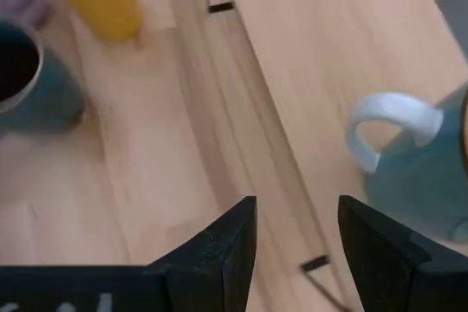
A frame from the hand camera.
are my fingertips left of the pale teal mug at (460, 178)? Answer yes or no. Yes
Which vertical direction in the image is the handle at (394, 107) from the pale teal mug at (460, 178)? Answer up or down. Up
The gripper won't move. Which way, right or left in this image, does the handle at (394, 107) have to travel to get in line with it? Left
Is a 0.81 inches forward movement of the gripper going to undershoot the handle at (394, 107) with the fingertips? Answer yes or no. Yes
